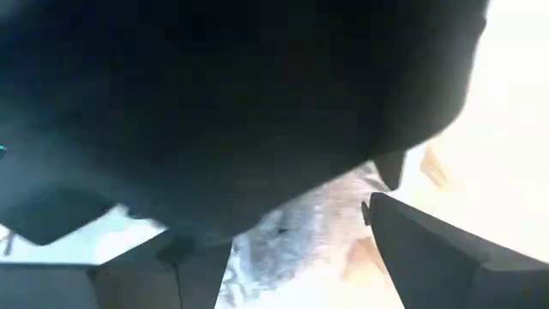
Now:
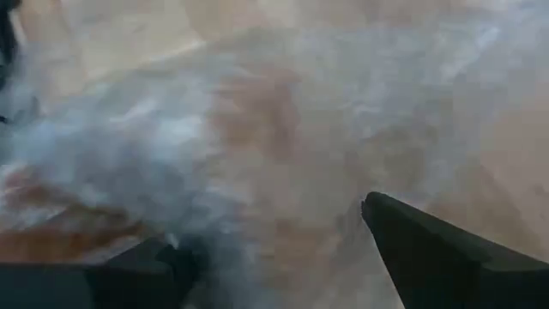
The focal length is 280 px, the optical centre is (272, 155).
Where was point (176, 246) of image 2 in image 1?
on the gripper
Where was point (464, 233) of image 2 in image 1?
on the gripper
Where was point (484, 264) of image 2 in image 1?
on the gripper
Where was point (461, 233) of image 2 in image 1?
on the gripper
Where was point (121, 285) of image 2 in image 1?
on the gripper
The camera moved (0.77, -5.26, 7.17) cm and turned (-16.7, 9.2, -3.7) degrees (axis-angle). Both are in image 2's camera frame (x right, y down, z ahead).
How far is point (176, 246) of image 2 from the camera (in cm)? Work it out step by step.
In image 1: it moves with the camera, so can't triangulate
Estimated depth ≈ 6.6 cm
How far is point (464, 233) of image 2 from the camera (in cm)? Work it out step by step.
In image 1: it moves with the camera, so can't triangulate
Estimated depth ≈ 7.1 cm
